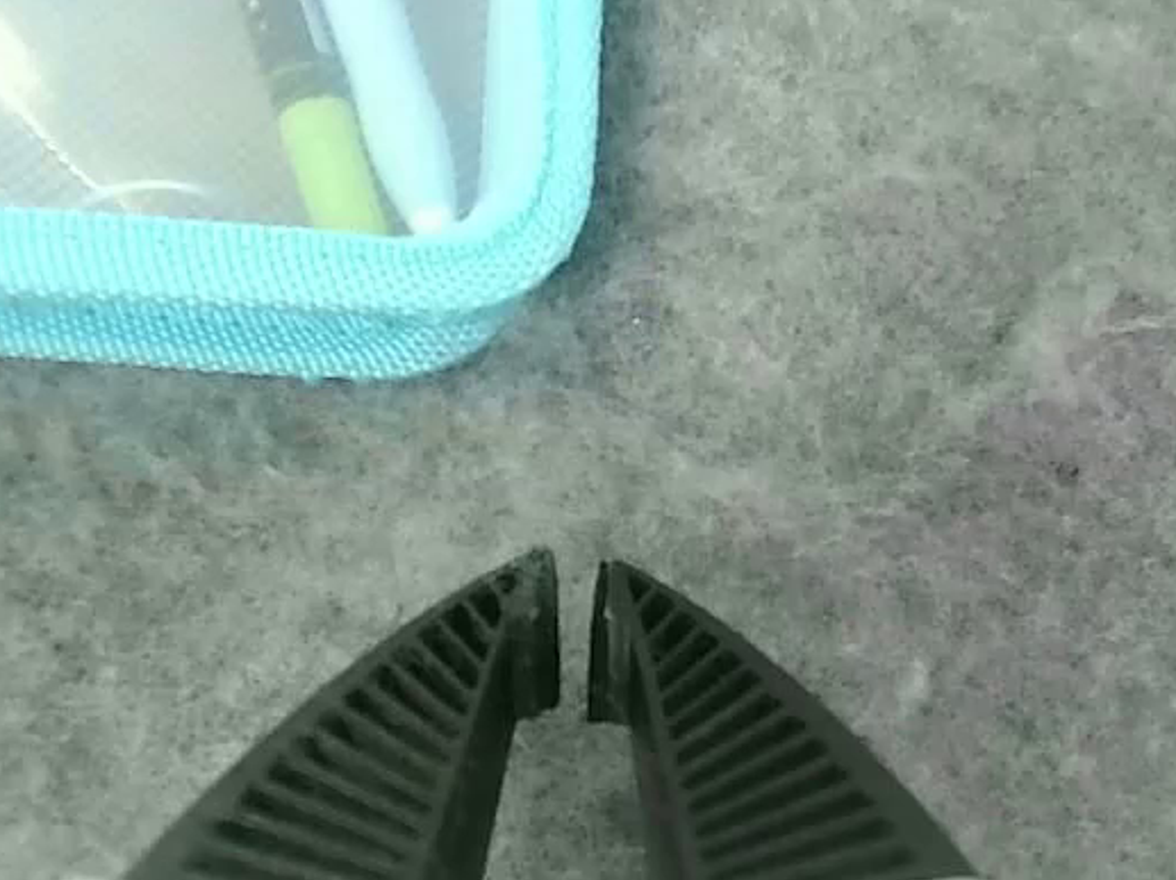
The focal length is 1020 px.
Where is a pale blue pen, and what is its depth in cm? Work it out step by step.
Position in the image: (378, 71)
Endpoints: (341, 61), (413, 39)
Span in the image = sqrt((413 - 341)**2 + (61 - 39)**2) = 75 px
Physical span ~ 1.1 cm
Distance from the camera = focal length * physical span / span in the image = 1020 * 1.1 / 75 = 15.0 cm
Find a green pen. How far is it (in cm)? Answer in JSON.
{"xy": [330, 162], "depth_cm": 15.1}
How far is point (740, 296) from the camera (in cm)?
15.3
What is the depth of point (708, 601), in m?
0.146
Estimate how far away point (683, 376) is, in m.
0.150
